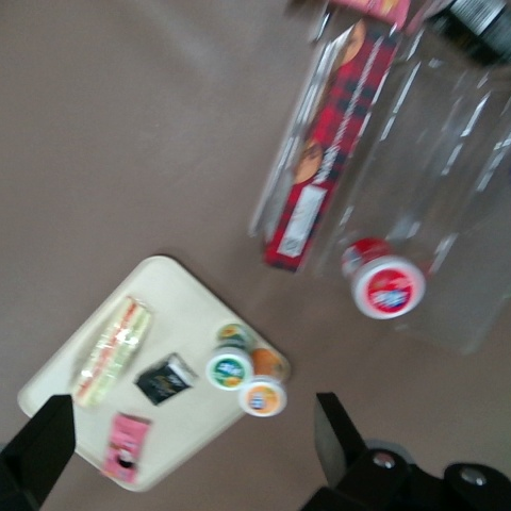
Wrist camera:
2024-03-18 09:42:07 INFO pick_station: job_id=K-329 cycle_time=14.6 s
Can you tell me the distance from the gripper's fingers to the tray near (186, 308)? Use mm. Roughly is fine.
428 mm.
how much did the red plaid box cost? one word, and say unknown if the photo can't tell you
unknown
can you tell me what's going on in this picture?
a black gripper is over a brownish surface with a white tray of small packaged items and a clear plastic container holding a red plaid box and other packages.
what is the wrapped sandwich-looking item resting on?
the wrapped sandwich-looking item is on the white tray.
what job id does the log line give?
the job id is K-329.
